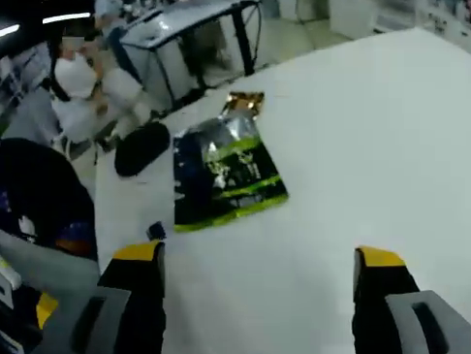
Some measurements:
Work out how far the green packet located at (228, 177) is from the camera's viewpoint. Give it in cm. The camera is 21.6 cm from the green packet located at (228, 177).
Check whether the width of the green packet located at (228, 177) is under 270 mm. Yes
